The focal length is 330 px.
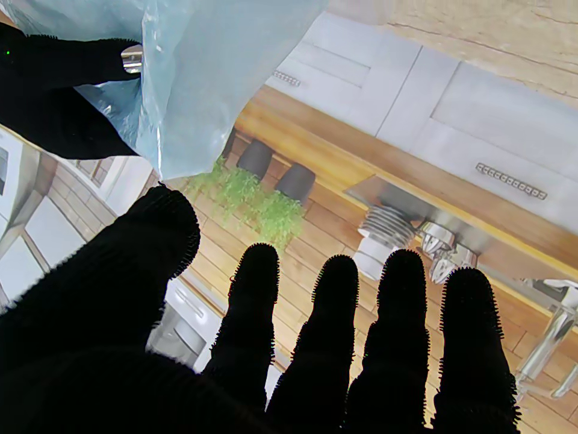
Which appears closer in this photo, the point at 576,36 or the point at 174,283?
the point at 576,36

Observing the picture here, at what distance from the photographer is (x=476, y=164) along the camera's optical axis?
385mm

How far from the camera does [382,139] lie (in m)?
0.43

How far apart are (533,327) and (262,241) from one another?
345 mm

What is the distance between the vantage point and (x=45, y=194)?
771 millimetres

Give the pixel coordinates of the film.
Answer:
(209, 78)

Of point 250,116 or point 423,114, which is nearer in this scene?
point 423,114

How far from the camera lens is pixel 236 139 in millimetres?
544

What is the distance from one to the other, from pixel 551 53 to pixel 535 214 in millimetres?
172

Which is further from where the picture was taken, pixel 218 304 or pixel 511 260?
pixel 218 304

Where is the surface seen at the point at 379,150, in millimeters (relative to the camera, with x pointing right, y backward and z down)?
(120, -436, -88)

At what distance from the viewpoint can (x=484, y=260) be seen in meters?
0.37

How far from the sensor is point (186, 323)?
0.53 metres

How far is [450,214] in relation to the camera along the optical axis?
0.39 metres

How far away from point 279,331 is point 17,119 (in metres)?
0.37

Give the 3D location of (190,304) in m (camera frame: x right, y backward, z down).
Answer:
(-0.155, -0.525, 0.139)

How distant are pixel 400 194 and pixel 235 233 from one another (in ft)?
0.81

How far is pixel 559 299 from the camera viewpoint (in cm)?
33.4
